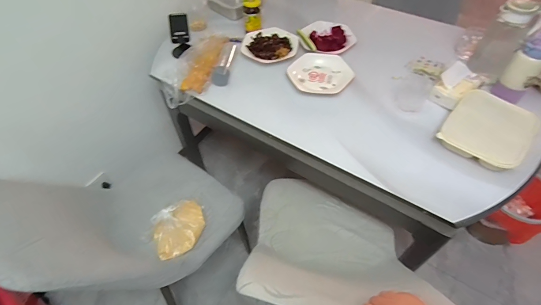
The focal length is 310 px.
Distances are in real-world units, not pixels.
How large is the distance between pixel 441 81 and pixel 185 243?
0.892 meters

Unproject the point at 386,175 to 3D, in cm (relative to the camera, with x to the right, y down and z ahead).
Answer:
(30.9, 6.2, 83.5)

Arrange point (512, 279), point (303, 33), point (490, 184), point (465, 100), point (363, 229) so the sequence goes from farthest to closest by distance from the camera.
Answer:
point (512, 279)
point (303, 33)
point (363, 229)
point (465, 100)
point (490, 184)

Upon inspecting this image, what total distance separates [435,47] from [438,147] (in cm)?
48.2

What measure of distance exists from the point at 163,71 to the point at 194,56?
119 mm

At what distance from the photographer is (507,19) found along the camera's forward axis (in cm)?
81.8

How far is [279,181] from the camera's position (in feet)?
3.683

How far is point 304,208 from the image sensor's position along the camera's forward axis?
3.497 feet

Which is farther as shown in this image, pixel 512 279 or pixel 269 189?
pixel 512 279

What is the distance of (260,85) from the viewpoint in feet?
3.267

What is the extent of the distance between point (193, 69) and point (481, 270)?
55.30 inches

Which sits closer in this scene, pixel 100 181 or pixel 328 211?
pixel 328 211

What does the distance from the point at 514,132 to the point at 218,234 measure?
90.2 cm

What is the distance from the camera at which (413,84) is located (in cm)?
92.9

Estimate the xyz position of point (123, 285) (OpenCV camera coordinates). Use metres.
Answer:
(-0.352, 0.318, 0.750)

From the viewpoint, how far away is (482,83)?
34.98 inches

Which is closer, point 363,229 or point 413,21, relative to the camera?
point 363,229

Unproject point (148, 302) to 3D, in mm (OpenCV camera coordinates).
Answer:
(-494, 604, 1264)

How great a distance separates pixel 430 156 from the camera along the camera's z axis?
2.746 ft

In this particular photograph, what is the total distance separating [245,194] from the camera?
168.1cm

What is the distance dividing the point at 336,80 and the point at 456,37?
454mm

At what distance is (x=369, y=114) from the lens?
913 mm

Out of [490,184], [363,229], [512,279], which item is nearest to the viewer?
[490,184]
